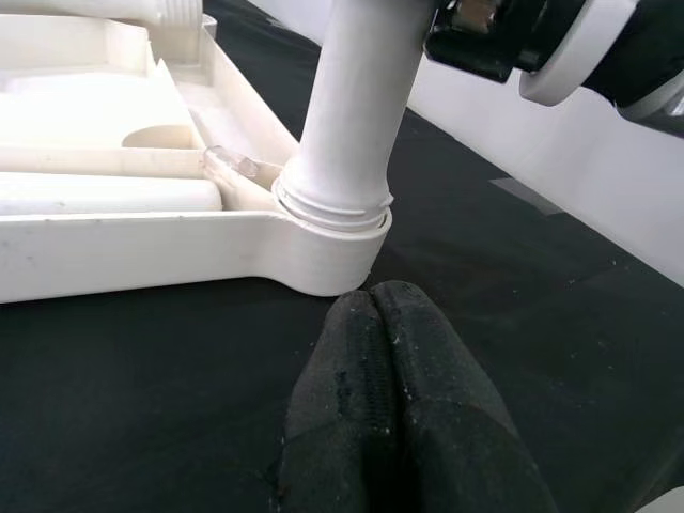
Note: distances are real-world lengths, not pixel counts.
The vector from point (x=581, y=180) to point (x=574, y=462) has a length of 29 centimeters.
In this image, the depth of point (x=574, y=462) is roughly 18 centimeters.
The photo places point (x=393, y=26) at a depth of 15 centimeters.
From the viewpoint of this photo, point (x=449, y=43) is 14 centimeters away.
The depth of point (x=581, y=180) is 40 centimeters.
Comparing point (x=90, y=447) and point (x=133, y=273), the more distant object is point (x=133, y=273).
